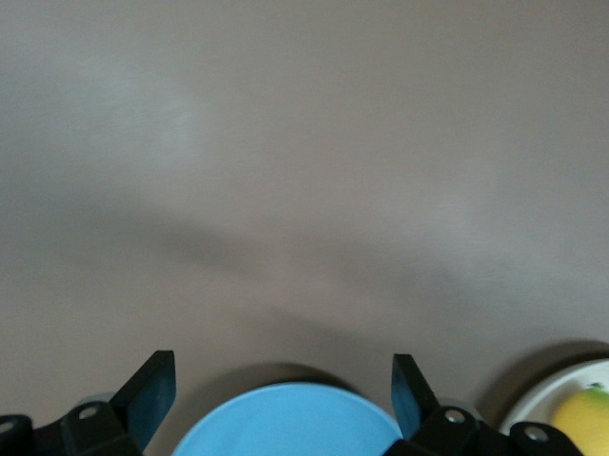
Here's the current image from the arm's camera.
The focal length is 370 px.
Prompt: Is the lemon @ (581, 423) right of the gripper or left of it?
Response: Horizontally, the lemon @ (581, 423) is offset from the gripper to the right.

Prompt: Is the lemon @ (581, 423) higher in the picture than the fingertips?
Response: No.

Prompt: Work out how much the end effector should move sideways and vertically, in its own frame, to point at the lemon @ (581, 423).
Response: The alignment correction needed for the lemon @ (581, 423) in gripper coordinates is 21.8 centimeters to the right and 9.3 centimeters down.

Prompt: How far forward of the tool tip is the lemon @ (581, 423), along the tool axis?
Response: In the pointing direction, the distance still to close between the jaws and the lemon @ (581, 423) is 10.6 centimeters.

